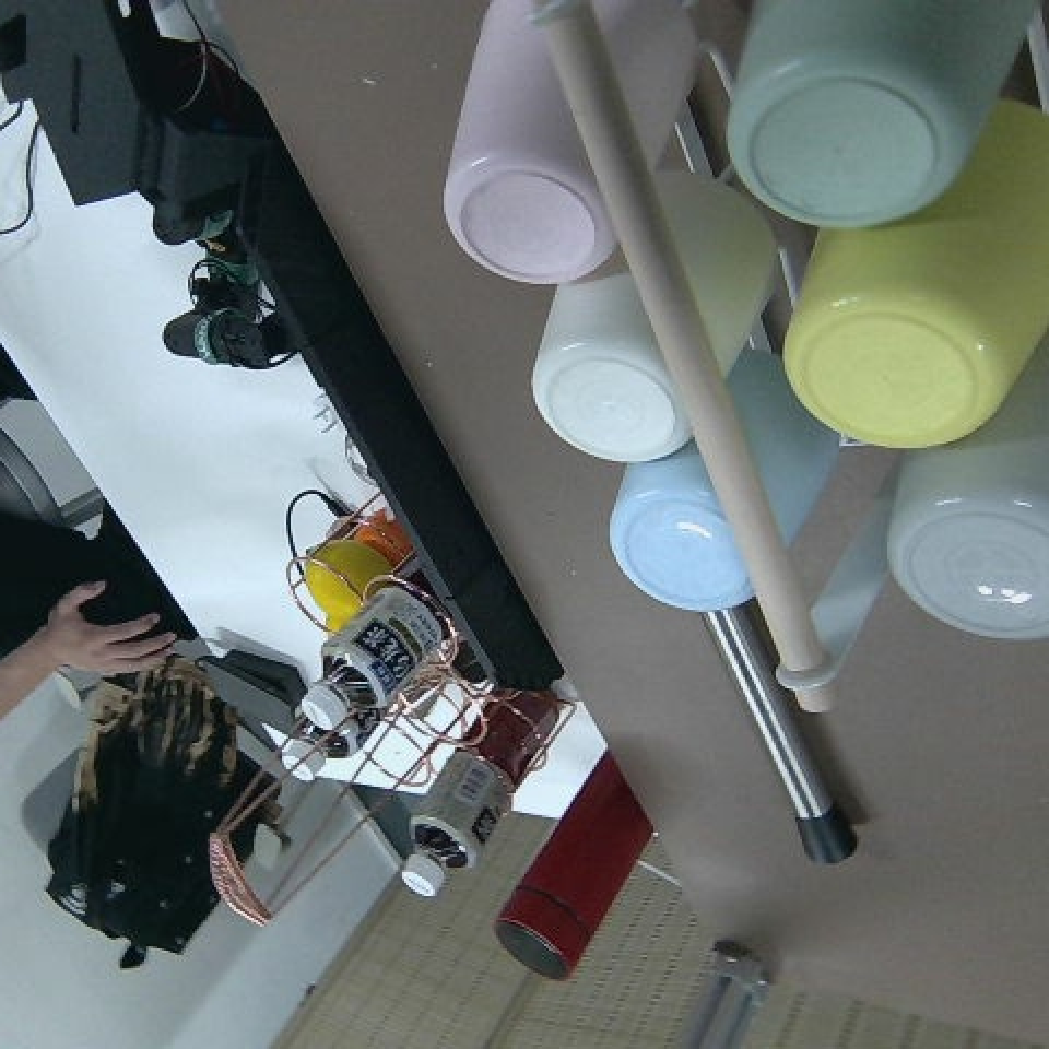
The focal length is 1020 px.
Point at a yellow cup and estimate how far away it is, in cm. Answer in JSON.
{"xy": [921, 315], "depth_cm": 25.7}
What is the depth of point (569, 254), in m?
0.31
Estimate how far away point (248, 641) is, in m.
1.21
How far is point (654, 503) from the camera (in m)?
0.35
